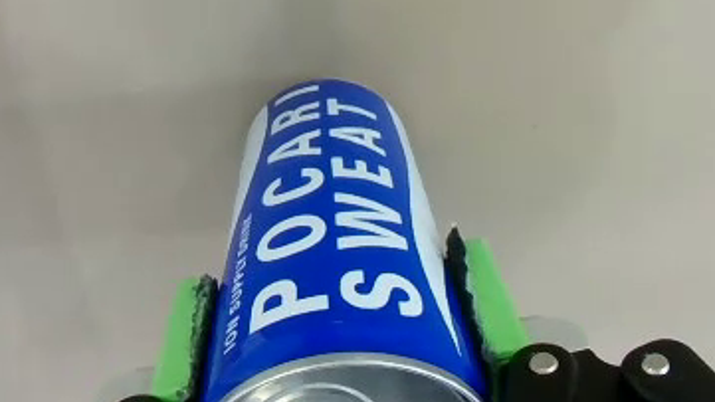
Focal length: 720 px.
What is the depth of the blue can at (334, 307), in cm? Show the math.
True span ≈ 4.4 cm
Edge pixels: (212, 321), (454, 294)
Span in pixels = √((454 − 212)² + (321 − 294)²) = 244 px
Depth = focal length × true span / span in pixels = 720 × 4.4 / 244 = 13.0 cm
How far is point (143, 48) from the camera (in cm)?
22.4
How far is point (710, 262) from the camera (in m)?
0.25
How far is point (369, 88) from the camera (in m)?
0.23
